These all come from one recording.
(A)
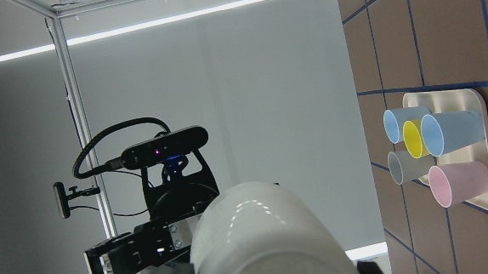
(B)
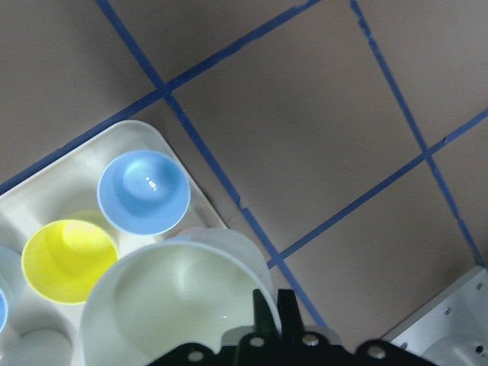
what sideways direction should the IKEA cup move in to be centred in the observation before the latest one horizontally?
Left.

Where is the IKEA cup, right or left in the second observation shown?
Left.

